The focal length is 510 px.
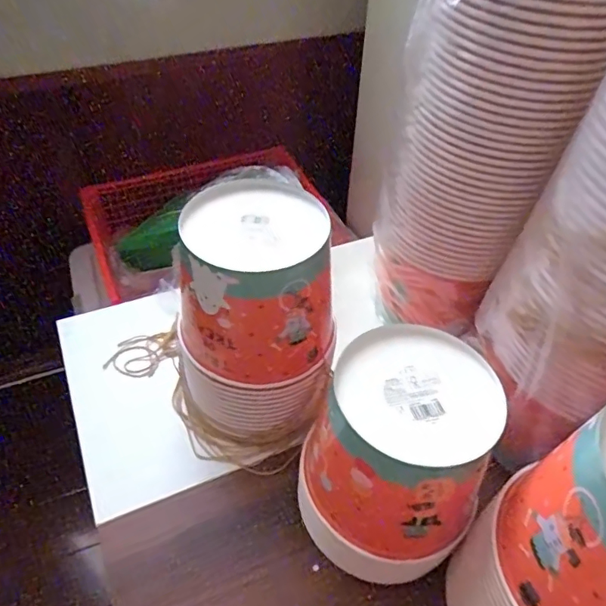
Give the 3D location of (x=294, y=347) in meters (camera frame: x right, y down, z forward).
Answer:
(-0.008, 0.041, 0.464)

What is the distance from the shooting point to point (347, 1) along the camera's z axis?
121.6 centimetres

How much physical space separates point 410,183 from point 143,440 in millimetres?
401

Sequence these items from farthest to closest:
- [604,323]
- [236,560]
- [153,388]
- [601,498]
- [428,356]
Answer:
[153,388], [236,560], [428,356], [604,323], [601,498]

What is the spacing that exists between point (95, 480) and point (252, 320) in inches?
9.77

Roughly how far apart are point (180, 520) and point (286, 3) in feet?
3.549

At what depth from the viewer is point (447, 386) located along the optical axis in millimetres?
407

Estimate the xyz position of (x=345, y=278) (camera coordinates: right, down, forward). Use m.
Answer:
(0.064, -0.037, 0.760)

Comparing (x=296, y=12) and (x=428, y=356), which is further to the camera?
(x=296, y=12)

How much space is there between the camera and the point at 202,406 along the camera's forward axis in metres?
0.557

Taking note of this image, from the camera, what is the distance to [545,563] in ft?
1.042

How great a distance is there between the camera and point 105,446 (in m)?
0.538

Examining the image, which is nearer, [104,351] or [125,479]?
[125,479]

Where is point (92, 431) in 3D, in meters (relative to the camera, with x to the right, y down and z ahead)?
(-0.227, 0.139, 0.548)

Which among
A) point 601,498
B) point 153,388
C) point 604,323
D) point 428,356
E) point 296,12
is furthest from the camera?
point 296,12

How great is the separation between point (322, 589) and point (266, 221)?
336 mm

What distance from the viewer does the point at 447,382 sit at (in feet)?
1.340

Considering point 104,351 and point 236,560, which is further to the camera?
point 104,351

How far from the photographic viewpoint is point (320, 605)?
0.450 m

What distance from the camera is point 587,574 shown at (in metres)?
0.292

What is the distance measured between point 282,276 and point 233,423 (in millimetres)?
216

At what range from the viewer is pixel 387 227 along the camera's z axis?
603mm

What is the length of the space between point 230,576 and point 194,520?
0.062 m
